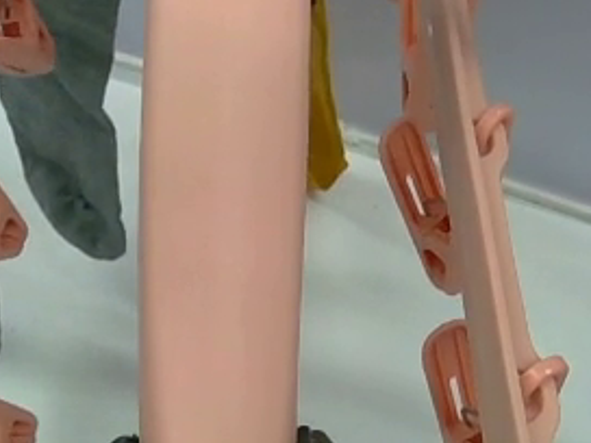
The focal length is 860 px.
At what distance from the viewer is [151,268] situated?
13.2cm

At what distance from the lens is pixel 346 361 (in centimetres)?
53.0

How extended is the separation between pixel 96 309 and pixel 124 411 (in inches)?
2.88

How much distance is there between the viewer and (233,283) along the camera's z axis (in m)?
0.132

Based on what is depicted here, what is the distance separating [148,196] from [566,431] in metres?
0.437

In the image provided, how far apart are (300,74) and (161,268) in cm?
3.9

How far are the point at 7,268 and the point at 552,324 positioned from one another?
355 mm

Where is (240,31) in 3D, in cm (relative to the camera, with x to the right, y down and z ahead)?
(-0.9, -3.0, 14.1)

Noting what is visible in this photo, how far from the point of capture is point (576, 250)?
571 millimetres

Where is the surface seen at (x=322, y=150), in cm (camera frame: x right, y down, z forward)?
(1.7, -4.3, 55.7)

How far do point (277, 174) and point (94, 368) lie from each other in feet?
1.383

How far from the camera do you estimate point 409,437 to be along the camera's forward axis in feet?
1.659

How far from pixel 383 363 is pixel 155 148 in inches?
16.28

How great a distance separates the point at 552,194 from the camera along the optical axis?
0.595 m

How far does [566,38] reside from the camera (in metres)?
0.503

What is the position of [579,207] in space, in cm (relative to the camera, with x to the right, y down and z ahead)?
(18.9, -0.8, 59.0)

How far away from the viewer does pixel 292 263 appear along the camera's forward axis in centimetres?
13.5

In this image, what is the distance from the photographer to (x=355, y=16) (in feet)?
1.829
